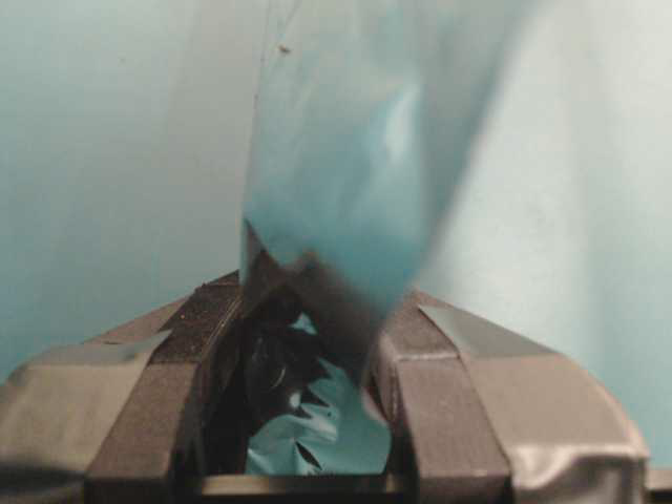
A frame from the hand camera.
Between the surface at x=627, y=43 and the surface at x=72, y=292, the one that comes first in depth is the surface at x=72, y=292.
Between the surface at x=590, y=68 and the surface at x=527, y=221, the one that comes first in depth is the surface at x=527, y=221.
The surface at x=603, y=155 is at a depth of 201 mm.
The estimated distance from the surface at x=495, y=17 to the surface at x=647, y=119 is 60 mm.
